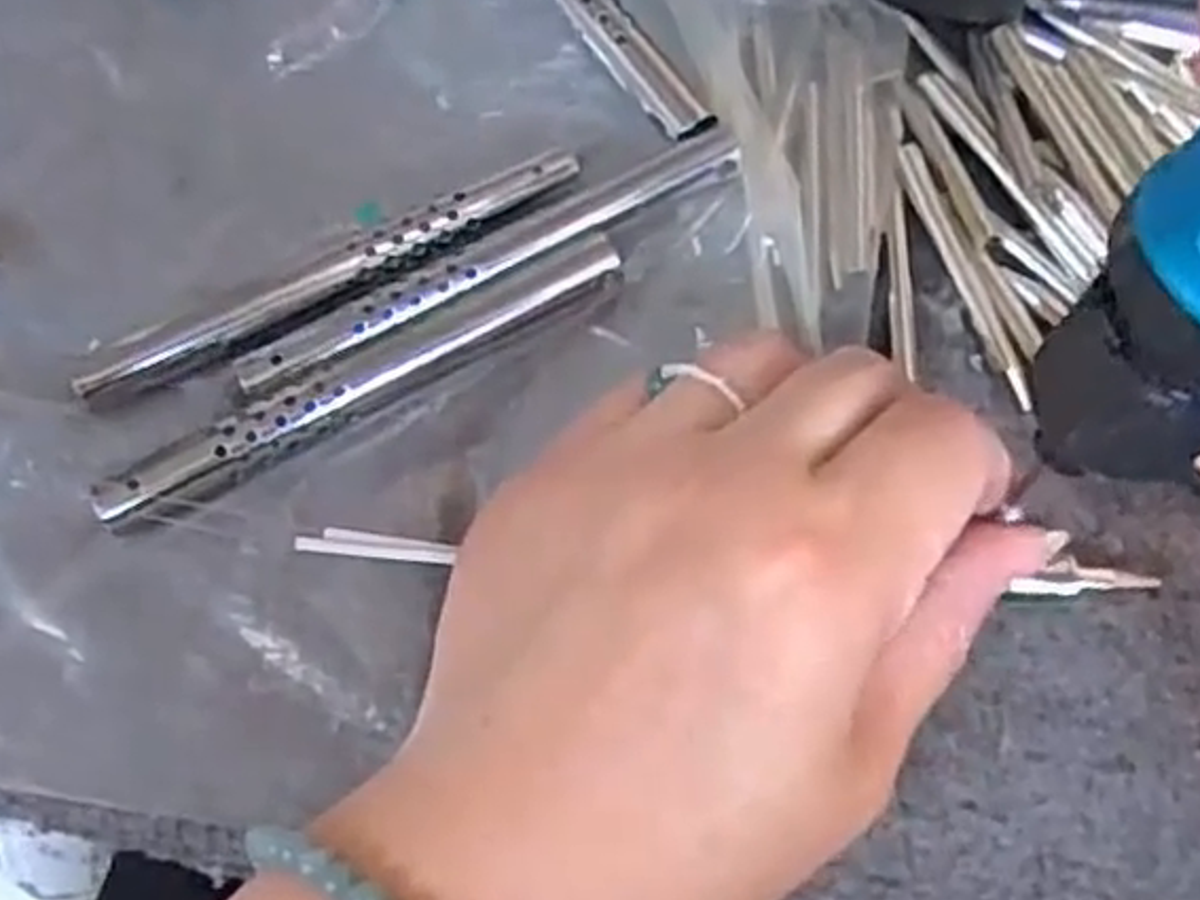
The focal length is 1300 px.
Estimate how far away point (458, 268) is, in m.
0.256
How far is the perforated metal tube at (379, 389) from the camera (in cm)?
25.1
